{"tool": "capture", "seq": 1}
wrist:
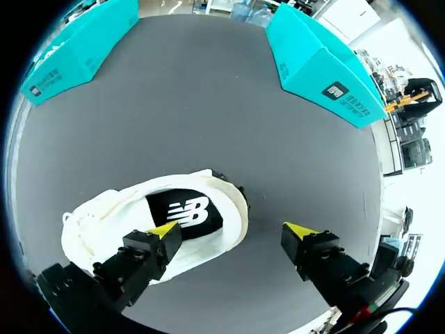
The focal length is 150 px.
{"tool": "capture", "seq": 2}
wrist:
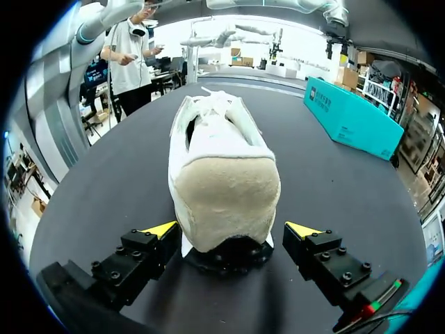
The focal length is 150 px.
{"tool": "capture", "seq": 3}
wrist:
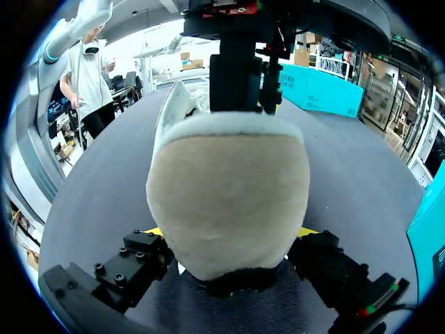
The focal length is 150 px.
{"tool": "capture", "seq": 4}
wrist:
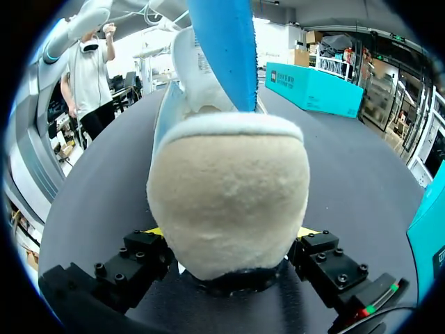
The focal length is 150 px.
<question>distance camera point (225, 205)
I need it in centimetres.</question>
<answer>5</answer>
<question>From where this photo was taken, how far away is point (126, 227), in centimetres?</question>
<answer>12</answer>
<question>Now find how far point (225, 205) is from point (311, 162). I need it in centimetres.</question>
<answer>20</answer>
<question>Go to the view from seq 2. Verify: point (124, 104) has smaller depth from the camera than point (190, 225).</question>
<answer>no</answer>
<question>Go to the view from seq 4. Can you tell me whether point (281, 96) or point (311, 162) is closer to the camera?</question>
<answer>point (311, 162)</answer>
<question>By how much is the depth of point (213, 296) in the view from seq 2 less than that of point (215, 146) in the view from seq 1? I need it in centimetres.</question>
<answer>11</answer>
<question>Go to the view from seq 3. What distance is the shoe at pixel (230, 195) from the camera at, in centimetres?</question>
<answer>5</answer>
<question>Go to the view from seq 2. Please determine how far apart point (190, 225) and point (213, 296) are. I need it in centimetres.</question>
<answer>9</answer>
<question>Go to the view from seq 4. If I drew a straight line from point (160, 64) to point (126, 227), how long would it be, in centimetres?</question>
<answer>458</answer>
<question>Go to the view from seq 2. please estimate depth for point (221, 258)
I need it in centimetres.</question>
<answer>11</answer>
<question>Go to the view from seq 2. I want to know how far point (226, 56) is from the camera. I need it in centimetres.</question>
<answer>327</answer>
